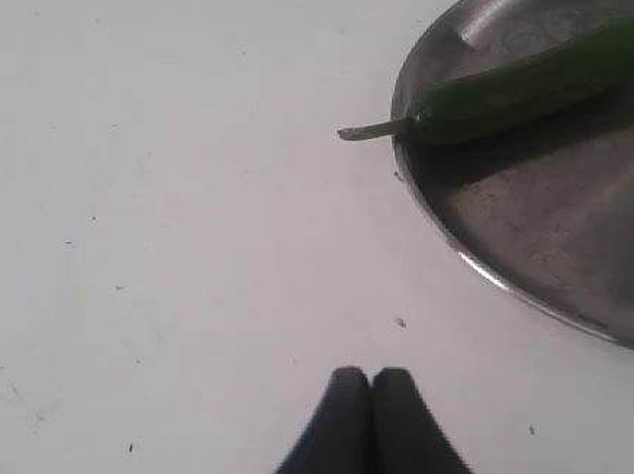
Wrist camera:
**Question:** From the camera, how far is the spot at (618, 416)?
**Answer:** 212 mm

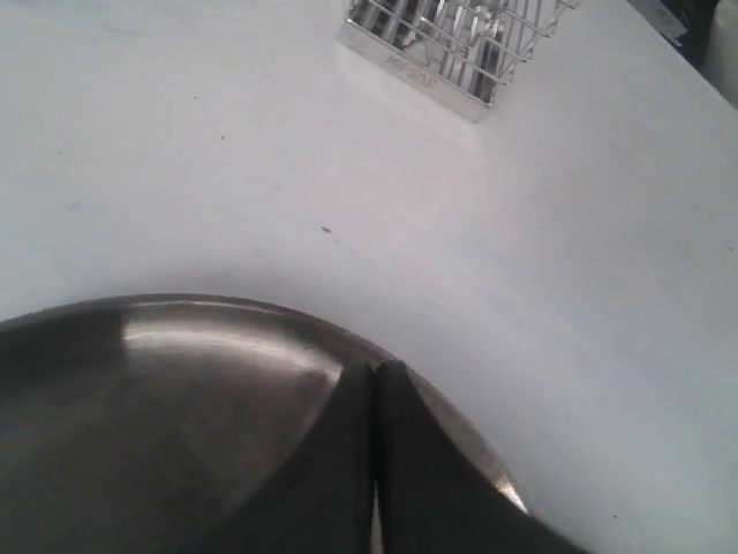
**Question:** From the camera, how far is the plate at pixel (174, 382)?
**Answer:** 194 mm

